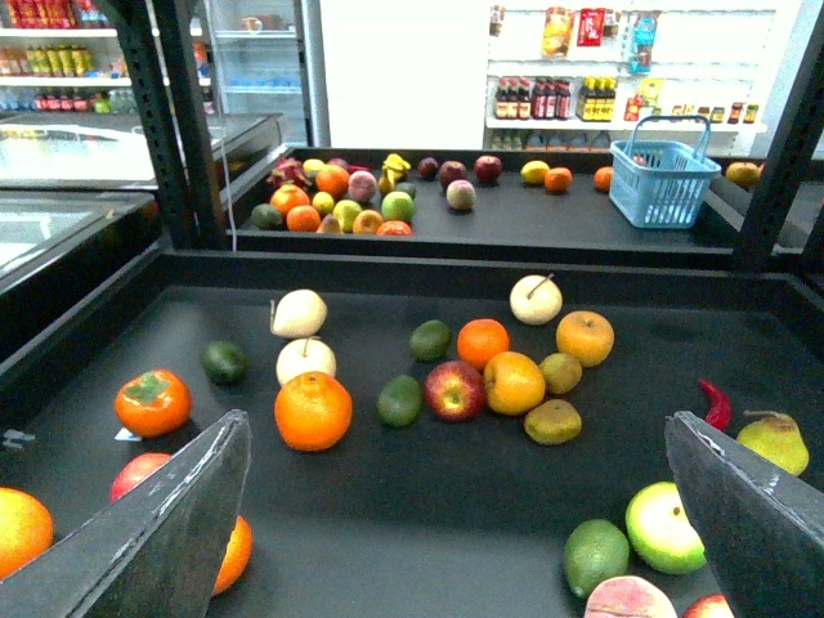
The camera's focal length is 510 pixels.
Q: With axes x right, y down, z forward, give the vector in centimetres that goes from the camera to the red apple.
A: (5.5, 10.1, 68.6)
